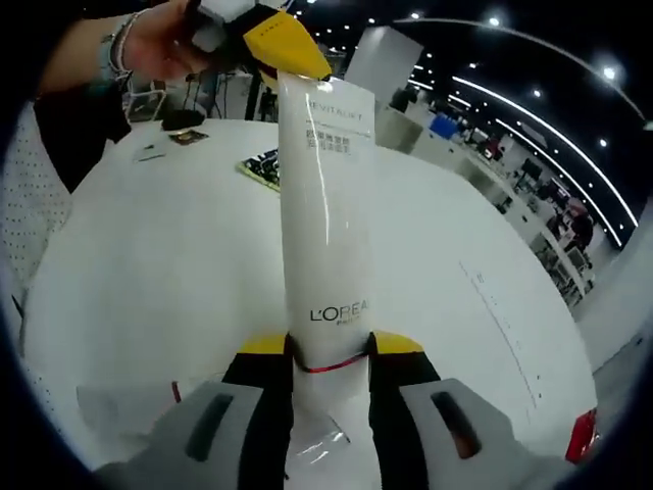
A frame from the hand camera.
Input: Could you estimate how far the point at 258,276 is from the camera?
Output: 17.9 centimeters
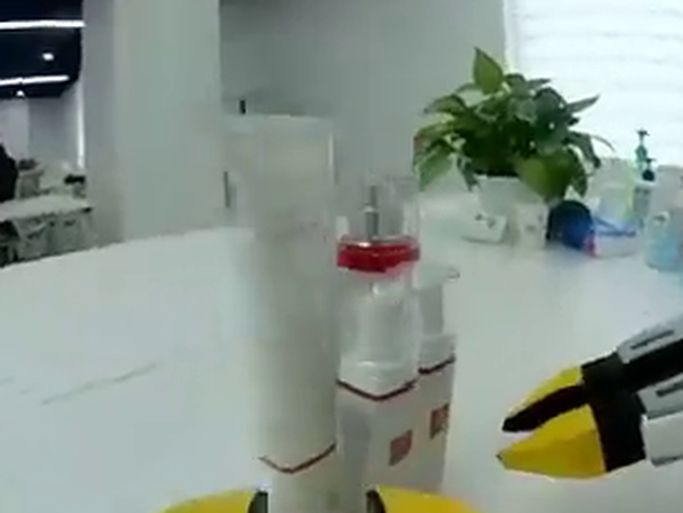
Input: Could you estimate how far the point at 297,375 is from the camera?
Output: 19.7 centimeters
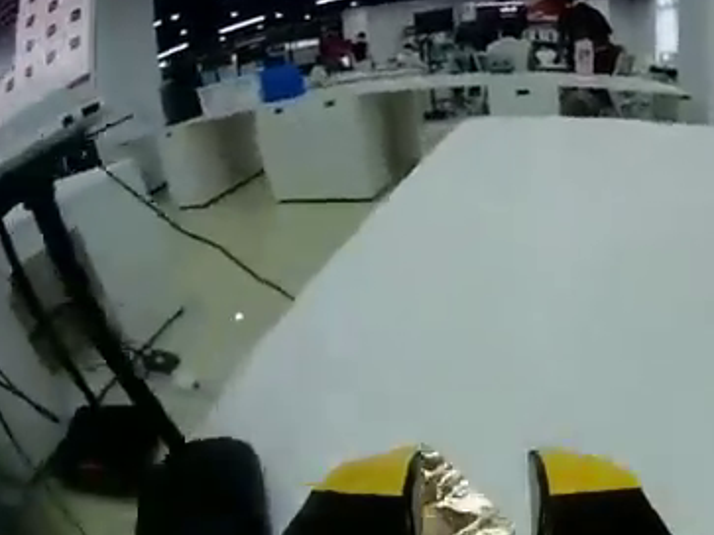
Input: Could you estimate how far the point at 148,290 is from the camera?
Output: 171.6 centimeters
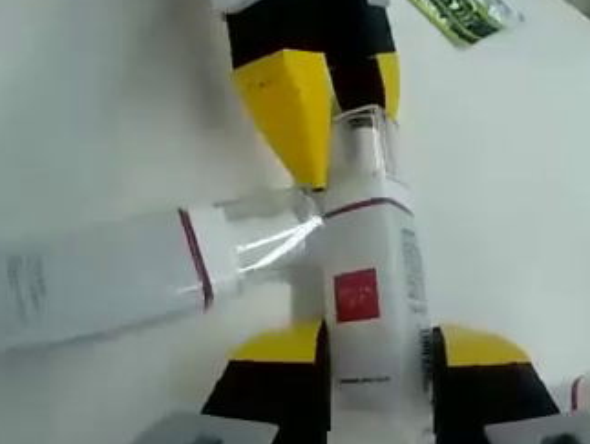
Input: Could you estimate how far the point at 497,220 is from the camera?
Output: 19.9 centimeters
